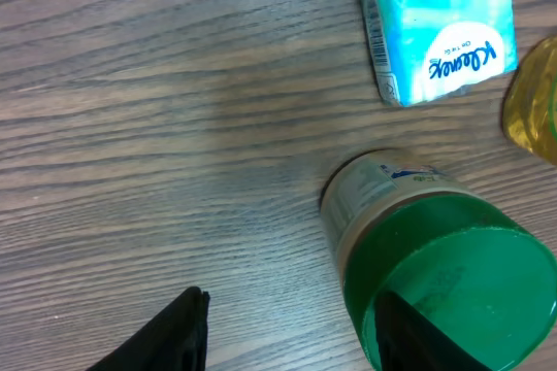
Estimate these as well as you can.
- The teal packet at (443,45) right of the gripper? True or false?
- True.
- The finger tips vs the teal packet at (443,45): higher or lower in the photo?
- The finger tips are lower in the photo.
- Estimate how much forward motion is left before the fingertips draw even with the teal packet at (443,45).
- Roughly 7.0 centimeters ahead of the tips.
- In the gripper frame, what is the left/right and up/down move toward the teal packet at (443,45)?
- Go 5.5 centimeters to the right and 6.6 centimeters up.
